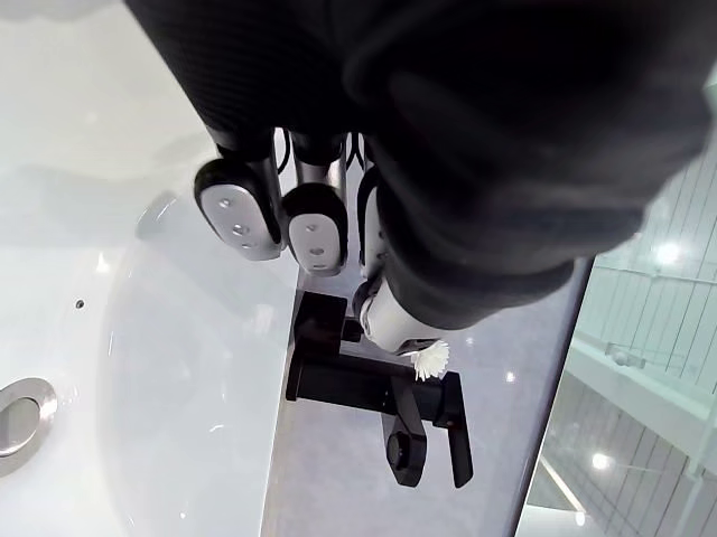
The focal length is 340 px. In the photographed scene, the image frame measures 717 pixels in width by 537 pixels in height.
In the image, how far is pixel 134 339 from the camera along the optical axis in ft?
0.776

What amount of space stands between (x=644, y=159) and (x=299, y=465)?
45.2 centimetres

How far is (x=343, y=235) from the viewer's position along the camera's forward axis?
0.359 feet

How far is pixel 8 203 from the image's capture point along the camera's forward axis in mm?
141

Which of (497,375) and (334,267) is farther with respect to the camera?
(497,375)

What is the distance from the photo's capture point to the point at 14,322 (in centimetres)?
16.8

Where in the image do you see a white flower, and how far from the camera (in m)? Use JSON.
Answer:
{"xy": [428, 360], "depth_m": 0.281}

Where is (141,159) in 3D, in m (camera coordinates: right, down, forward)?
(-0.126, -0.068, 0.188)

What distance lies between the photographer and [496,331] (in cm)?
40.1

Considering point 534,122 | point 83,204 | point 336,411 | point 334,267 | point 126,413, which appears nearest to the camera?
point 534,122

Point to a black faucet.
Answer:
(381, 392)

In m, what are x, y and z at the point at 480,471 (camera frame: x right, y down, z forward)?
(0.139, 0.239, 0.425)

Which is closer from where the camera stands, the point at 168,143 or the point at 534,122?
the point at 534,122

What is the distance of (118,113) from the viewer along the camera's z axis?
15.1 centimetres

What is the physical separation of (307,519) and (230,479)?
0.646 ft

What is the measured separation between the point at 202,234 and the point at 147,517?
0.732 ft

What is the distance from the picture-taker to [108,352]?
0.755ft

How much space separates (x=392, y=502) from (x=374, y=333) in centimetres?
40.1

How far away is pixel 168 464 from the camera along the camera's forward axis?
260 millimetres
